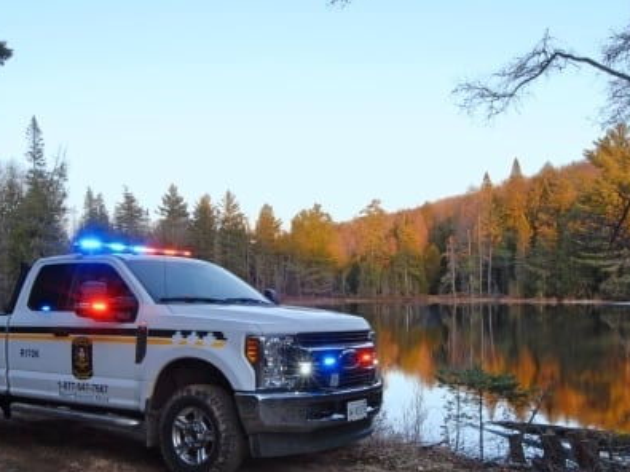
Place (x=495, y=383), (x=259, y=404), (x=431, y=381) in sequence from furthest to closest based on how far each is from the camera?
(x=431, y=381) → (x=495, y=383) → (x=259, y=404)

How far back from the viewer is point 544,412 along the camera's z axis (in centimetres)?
1922

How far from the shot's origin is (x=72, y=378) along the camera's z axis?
759cm

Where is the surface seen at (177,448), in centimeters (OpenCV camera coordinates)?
(-121, 187, 674)

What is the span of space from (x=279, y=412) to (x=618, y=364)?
26087mm

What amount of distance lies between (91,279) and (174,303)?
115 centimetres

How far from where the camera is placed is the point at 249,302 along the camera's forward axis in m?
7.90

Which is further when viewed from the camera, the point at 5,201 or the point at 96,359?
the point at 5,201

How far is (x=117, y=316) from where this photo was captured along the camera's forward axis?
7237 mm

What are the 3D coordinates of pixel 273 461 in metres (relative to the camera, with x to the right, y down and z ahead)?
(-0.41, 2.22, 7.51)

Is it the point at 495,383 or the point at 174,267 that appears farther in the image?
the point at 495,383

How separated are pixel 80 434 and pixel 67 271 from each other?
214 cm

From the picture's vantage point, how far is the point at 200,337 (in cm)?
666

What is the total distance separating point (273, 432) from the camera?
645 centimetres

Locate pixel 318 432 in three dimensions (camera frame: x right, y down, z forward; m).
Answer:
(0.03, 1.73, 6.70)

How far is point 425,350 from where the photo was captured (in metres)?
35.4

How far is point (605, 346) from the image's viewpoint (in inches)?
1365

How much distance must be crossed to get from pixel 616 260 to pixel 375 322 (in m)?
22.3

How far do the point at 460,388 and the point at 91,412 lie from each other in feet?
30.9

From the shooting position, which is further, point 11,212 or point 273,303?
point 11,212

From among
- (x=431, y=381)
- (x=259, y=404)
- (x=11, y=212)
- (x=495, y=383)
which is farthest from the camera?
(x=11, y=212)

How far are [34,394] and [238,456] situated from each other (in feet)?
8.97

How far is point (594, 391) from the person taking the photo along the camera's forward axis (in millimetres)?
23225
